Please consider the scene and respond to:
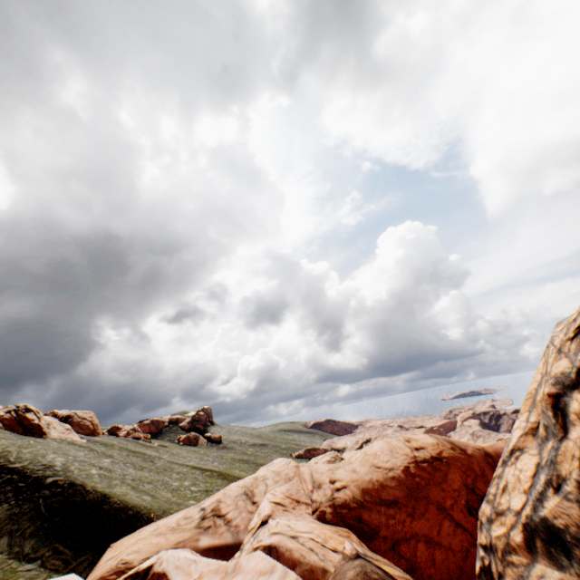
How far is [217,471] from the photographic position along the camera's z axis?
5988 cm

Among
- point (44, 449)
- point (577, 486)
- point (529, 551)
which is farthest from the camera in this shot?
point (44, 449)

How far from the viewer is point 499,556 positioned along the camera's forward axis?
902cm

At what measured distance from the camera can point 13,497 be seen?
2508 centimetres

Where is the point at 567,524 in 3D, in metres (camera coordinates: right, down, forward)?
(7.16, 6.04, 7.48)

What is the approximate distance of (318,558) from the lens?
11.1m

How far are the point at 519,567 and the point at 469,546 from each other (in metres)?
6.73

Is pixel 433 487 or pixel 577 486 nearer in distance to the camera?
pixel 577 486

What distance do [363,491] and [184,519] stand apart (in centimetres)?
996

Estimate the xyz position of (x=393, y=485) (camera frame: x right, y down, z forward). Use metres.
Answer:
(5.40, 10.15, 15.08)

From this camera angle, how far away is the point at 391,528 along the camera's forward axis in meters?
14.0

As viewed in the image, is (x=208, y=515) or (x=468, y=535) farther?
(x=208, y=515)

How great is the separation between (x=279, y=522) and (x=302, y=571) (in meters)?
3.17

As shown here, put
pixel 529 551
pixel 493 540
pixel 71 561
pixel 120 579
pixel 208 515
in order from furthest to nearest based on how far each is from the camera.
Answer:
pixel 71 561 → pixel 208 515 → pixel 120 579 → pixel 493 540 → pixel 529 551

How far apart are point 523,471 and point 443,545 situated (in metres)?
7.21

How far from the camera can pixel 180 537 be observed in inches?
579

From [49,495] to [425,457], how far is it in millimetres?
31567

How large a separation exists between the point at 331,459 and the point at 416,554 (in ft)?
200

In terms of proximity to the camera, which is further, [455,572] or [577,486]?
[455,572]

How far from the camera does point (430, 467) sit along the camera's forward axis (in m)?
15.3

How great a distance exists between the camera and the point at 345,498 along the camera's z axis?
15188 mm

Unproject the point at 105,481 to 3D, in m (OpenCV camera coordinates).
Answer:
(-18.72, 19.46, 29.44)

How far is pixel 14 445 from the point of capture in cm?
3177
